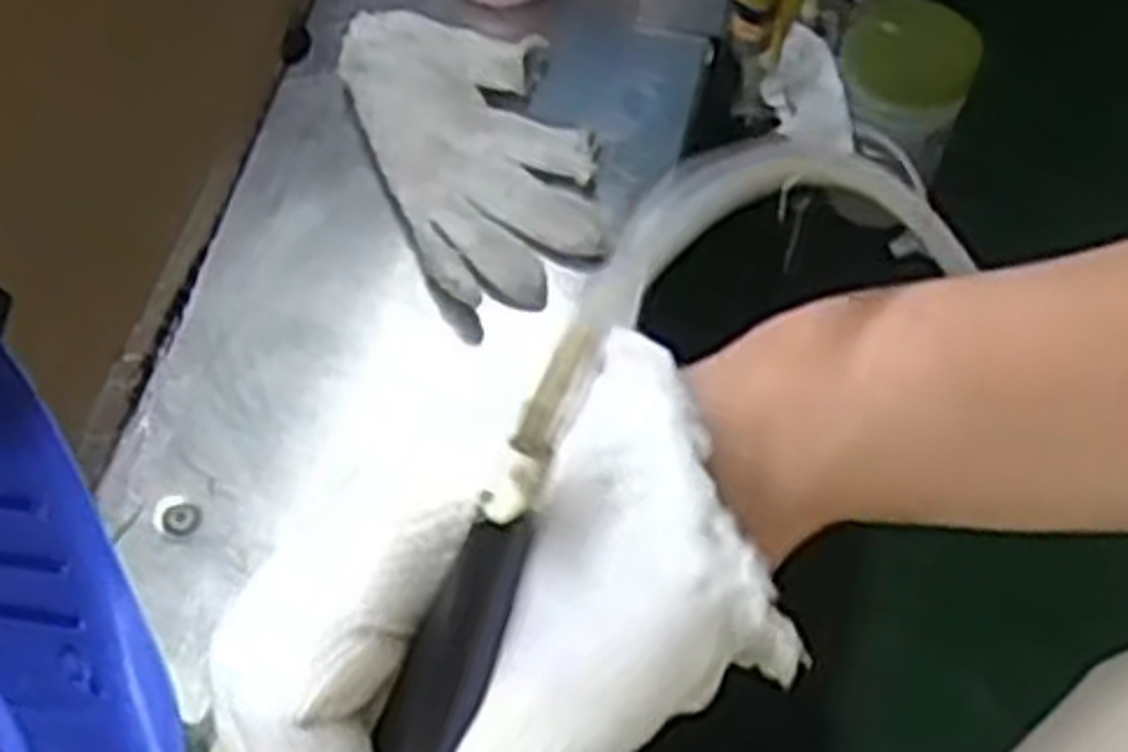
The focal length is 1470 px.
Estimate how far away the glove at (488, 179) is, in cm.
73.0
